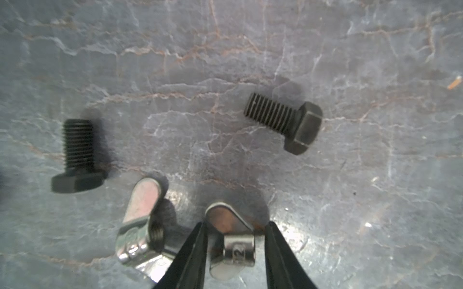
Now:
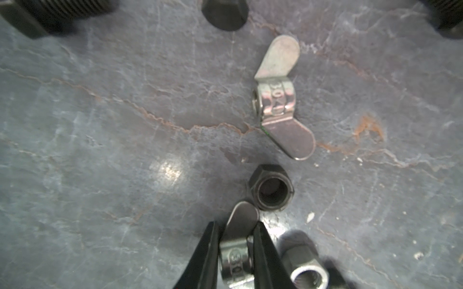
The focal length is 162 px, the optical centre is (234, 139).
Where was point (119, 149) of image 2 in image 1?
out of view
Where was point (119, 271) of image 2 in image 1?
out of view
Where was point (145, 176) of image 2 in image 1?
out of view
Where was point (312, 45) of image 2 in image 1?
[176, 174]
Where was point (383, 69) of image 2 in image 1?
[247, 179]
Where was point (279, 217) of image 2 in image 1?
out of view
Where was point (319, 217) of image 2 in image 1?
out of view
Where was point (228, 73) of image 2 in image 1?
[110, 212]
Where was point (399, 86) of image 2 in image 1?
[267, 188]
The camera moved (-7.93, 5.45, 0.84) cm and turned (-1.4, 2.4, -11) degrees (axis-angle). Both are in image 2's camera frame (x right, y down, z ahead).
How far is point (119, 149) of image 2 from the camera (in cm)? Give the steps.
In image 1: out of view, so can't triangulate
Estimated depth ≈ 8.8 cm
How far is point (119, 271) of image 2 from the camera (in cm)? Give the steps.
In image 1: out of view, so can't triangulate
Estimated depth ≈ 10.0 cm
